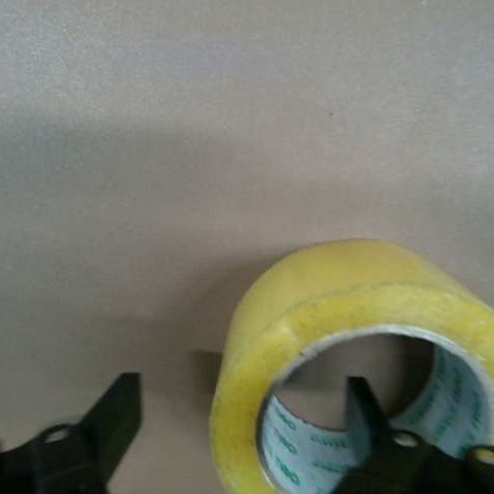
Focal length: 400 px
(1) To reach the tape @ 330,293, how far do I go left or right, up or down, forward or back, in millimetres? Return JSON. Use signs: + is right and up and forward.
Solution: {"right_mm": 27, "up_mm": 55, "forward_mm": -51}
